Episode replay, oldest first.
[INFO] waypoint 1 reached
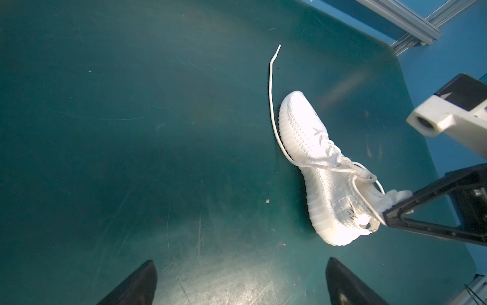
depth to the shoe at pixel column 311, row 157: 0.252 metres
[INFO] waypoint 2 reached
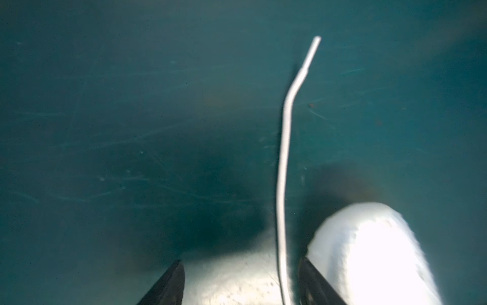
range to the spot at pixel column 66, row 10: 0.101 metres
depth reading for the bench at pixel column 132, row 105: 0.106 metres
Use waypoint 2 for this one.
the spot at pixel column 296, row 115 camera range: 0.121 metres
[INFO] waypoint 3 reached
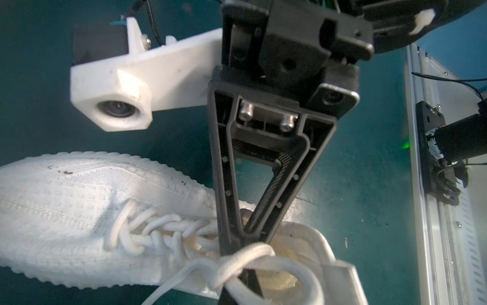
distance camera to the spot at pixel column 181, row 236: 0.115 metres
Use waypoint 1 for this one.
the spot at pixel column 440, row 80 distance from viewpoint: 0.525 metres
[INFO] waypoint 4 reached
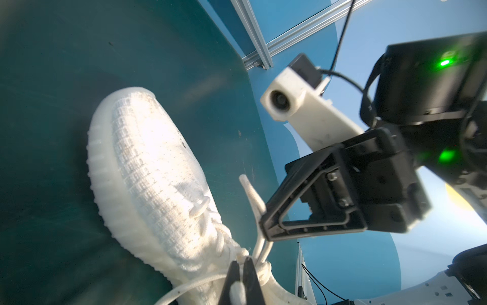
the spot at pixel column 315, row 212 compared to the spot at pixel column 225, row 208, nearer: the spot at pixel column 315, row 212
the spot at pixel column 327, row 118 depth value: 0.132 metres
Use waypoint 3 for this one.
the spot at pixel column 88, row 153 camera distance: 0.134 metres
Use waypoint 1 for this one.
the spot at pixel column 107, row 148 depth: 0.185 metres
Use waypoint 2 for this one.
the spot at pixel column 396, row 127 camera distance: 0.133 metres
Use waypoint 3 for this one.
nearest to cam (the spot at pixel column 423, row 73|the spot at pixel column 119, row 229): the spot at pixel column 119, row 229
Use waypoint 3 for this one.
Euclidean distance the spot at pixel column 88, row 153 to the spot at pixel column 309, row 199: 0.223 metres
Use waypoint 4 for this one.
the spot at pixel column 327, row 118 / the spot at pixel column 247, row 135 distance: 0.303 metres
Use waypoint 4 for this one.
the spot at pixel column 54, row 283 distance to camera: 0.081 metres
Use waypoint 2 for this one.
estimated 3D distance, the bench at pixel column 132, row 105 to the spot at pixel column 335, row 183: 0.147 metres
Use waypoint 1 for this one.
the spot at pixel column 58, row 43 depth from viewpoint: 0.189 metres
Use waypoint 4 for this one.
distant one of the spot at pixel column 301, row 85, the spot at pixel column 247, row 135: the spot at pixel column 247, row 135
